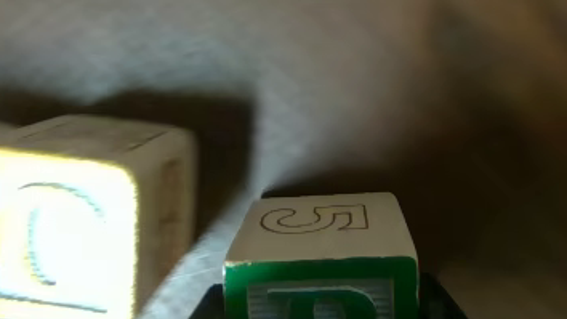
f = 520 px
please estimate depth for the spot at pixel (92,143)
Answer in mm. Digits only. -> 92
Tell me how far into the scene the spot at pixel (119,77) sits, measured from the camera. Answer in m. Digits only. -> 0.109
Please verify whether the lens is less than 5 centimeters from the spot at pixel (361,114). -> nope
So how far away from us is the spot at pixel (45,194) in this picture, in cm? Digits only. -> 8.5
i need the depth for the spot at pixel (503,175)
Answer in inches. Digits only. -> 4.0
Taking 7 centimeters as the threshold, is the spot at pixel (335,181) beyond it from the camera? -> yep
